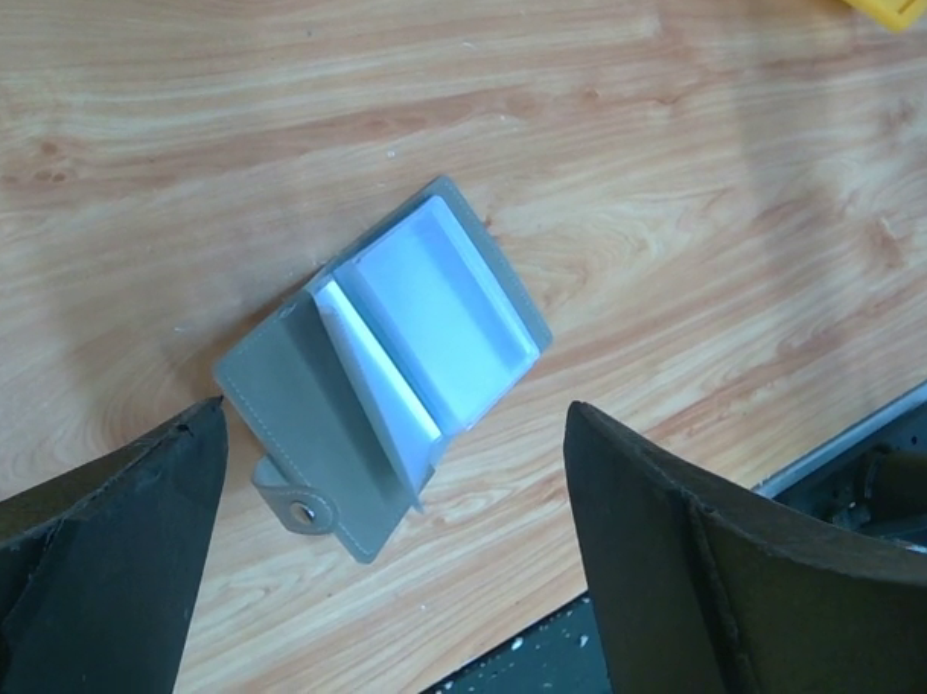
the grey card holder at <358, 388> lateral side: left
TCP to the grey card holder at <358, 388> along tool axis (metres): 0.076
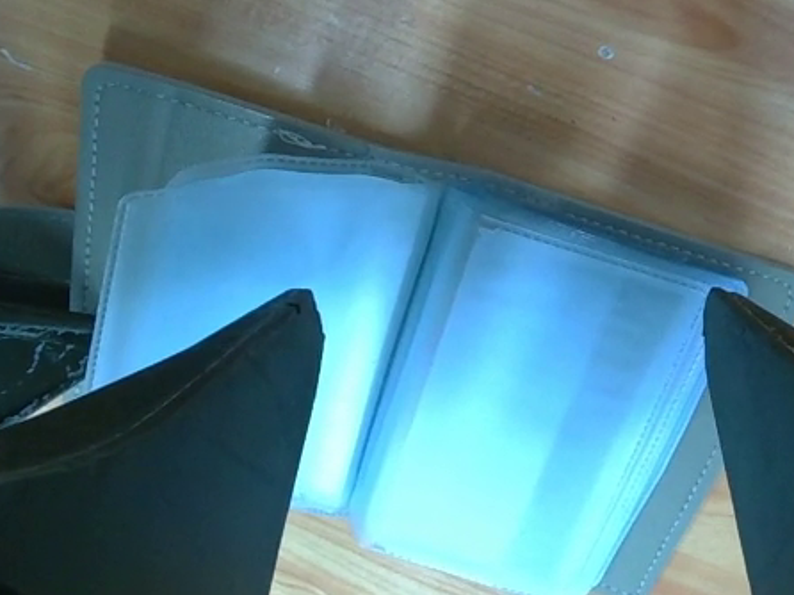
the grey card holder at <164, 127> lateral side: left
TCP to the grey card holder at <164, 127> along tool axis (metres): 0.033
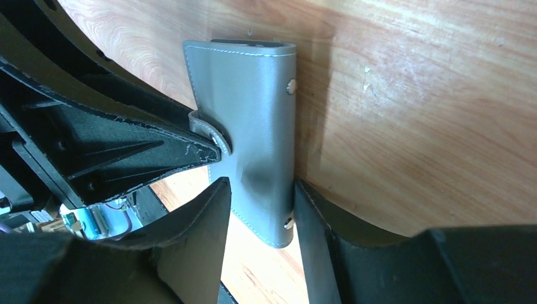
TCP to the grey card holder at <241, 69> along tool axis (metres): 0.025
